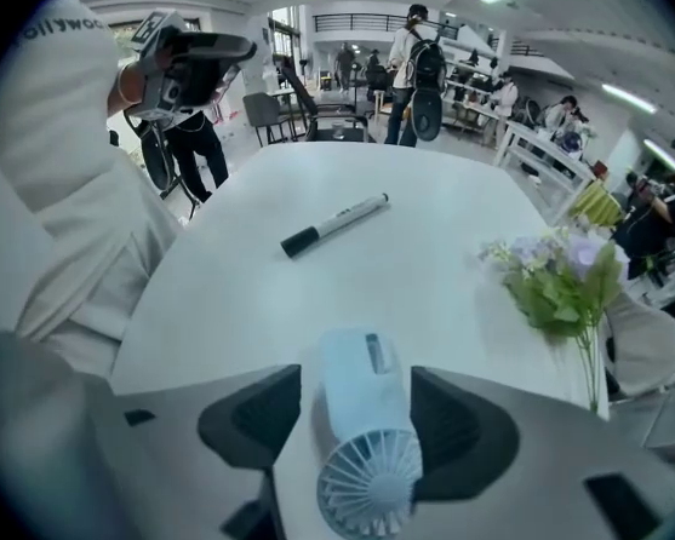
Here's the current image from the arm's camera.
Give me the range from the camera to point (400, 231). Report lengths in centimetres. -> roughly 20.7 centimetres
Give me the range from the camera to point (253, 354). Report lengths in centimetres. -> roughly 14.1 centimetres
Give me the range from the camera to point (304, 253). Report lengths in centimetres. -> roughly 19.7 centimetres
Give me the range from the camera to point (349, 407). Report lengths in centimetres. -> roughly 8.8 centimetres
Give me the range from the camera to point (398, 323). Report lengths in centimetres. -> roughly 14.6 centimetres
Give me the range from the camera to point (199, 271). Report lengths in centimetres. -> roughly 19.5 centimetres
